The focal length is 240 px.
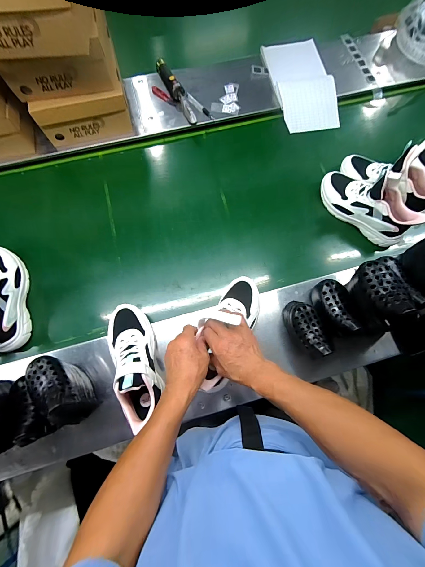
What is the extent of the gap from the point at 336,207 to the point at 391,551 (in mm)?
697

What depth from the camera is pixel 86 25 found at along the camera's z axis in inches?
19.59

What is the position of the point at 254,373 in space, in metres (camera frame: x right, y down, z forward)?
(0.071, 0.151, 0.408)

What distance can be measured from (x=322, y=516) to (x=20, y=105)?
1032mm

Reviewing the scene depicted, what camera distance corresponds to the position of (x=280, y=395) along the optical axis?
37.9cm

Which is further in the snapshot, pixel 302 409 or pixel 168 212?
pixel 168 212

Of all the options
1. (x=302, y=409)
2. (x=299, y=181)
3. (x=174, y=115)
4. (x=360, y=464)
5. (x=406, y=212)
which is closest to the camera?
(x=360, y=464)

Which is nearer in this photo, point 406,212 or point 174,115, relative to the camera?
point 406,212

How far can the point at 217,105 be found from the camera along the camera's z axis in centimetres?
77.3

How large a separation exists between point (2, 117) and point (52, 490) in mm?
1183

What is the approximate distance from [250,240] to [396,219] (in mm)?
379

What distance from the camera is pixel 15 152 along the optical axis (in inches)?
27.41

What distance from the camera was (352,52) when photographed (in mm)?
845

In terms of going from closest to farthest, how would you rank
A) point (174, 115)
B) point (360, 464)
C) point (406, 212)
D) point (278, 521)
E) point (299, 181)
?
point (278, 521), point (360, 464), point (406, 212), point (299, 181), point (174, 115)

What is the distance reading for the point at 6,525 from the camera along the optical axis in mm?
1028

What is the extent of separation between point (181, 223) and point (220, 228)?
0.115 m

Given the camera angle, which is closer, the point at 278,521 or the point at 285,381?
the point at 278,521

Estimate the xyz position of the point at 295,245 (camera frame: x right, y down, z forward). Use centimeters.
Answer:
(23.7, -10.7, 69.1)

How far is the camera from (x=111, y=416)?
564 mm

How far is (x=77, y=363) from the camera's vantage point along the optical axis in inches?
22.63

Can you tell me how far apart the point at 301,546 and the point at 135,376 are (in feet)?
1.116

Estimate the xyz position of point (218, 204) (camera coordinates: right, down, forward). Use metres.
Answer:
(0.017, -0.232, 0.718)

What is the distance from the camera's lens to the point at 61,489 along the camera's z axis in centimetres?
88.7
